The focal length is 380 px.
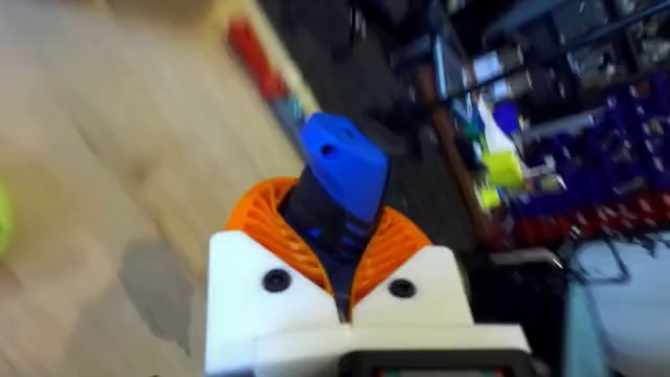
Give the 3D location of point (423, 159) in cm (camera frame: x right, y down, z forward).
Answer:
(61.1, -17.0, 278.8)

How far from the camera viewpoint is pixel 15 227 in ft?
0.826

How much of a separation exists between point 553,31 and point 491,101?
173.3cm

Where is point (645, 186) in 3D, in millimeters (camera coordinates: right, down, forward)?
(2262, 29, 2826)

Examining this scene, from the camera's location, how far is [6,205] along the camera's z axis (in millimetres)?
237

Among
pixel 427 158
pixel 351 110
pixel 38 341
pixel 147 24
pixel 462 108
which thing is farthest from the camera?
pixel 427 158

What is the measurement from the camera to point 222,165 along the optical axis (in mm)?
400

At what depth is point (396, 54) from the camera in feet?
9.863

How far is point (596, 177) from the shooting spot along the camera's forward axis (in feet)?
9.811

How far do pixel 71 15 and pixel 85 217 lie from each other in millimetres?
181

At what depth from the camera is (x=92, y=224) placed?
0.946ft

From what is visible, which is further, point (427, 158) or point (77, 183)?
point (427, 158)

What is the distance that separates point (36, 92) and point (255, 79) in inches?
9.35

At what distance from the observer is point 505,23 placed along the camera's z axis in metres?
3.104

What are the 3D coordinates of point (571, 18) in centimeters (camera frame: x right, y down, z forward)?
(180.4, -128.5, 297.8)

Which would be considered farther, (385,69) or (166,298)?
(385,69)

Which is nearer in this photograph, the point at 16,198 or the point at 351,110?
the point at 16,198

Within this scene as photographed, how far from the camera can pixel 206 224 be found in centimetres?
36.5

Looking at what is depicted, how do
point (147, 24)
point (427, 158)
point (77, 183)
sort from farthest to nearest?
point (427, 158)
point (147, 24)
point (77, 183)

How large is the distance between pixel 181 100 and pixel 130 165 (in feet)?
0.311

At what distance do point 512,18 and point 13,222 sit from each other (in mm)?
3512

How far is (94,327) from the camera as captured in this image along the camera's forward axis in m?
0.270

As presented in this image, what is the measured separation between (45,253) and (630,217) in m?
3.579
